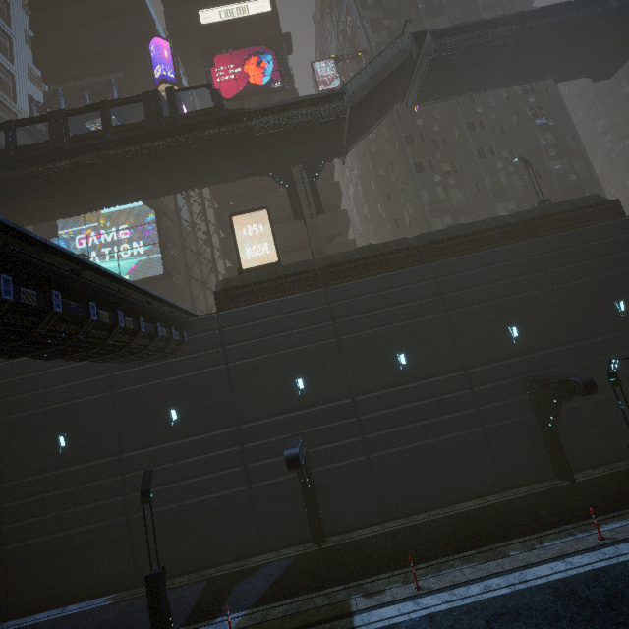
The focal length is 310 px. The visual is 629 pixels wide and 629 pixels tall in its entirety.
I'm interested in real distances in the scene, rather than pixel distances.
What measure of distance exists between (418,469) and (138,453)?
45.6ft

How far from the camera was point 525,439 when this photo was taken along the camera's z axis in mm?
15773

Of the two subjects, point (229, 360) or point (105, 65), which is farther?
point (105, 65)

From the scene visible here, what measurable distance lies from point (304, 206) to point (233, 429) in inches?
572

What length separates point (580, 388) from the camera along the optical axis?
12680mm

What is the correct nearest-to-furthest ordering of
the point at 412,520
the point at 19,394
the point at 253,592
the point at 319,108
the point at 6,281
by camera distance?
1. the point at 6,281
2. the point at 253,592
3. the point at 412,520
4. the point at 19,394
5. the point at 319,108

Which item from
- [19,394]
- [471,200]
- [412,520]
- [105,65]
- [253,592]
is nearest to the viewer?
[253,592]

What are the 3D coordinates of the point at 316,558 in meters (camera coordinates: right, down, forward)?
(0.11, 10.46, 13.47)

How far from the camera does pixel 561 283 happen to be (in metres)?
17.2

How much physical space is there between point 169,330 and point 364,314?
968 cm

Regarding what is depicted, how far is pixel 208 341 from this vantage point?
54.4ft

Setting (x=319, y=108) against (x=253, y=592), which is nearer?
(x=253, y=592)

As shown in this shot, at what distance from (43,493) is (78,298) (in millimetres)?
12964

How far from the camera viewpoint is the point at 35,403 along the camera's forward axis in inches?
633

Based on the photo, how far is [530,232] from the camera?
59.1 feet

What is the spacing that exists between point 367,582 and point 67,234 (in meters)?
34.8

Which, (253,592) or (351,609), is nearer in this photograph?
(351,609)

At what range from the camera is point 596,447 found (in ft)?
51.4

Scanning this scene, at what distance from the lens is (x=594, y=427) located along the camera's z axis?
1586 centimetres

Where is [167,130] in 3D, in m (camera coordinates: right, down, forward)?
(-9.02, -11.31, 19.30)

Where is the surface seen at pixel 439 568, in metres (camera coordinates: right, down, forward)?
(4.43, 8.98, 11.12)

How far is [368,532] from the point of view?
47.9 feet

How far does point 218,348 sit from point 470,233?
15.5 meters
